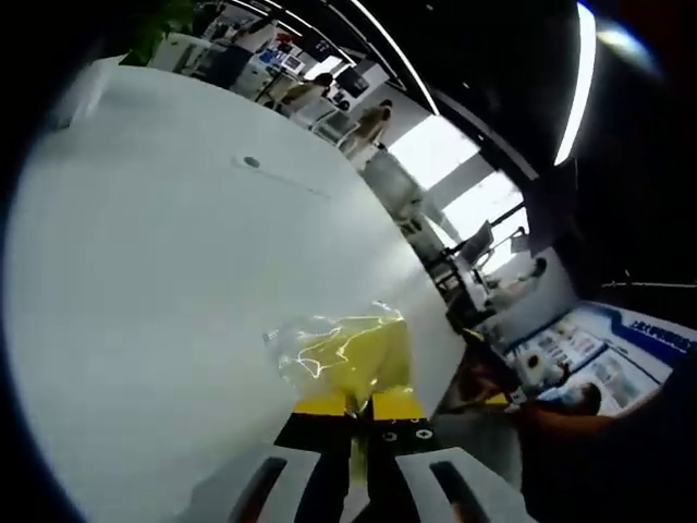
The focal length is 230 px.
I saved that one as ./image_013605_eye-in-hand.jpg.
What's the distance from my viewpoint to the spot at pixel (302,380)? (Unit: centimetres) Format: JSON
{"value_cm": 11}
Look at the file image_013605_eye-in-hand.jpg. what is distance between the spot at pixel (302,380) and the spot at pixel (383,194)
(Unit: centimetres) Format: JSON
{"value_cm": 149}
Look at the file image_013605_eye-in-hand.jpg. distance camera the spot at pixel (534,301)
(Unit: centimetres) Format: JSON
{"value_cm": 312}
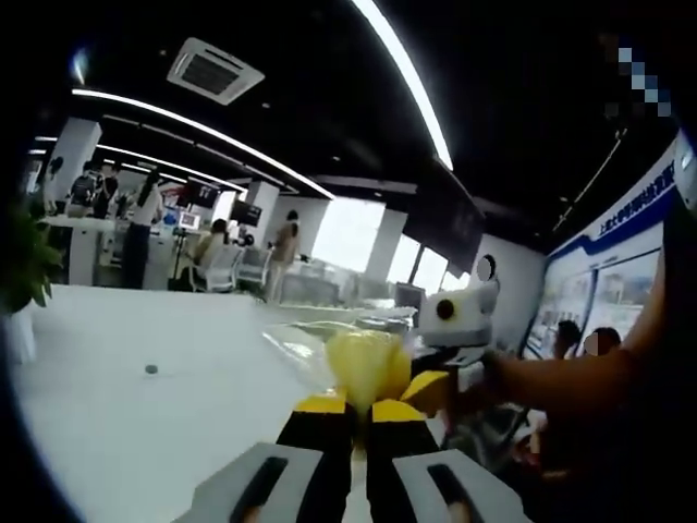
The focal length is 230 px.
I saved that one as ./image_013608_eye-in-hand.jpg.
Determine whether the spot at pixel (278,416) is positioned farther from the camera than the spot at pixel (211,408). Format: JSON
{"value": true}
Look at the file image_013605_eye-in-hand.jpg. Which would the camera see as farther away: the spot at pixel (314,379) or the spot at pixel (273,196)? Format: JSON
{"value": "spot at pixel (273,196)"}
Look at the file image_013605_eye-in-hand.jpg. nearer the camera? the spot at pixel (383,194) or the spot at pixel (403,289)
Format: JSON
{"value": "spot at pixel (403,289)"}
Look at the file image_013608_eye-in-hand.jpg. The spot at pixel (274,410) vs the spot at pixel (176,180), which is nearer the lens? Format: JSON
{"value": "spot at pixel (274,410)"}
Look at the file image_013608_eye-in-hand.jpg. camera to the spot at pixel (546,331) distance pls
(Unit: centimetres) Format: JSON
{"value_cm": 222}
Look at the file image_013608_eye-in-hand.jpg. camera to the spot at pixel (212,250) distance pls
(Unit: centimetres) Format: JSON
{"value_cm": 208}
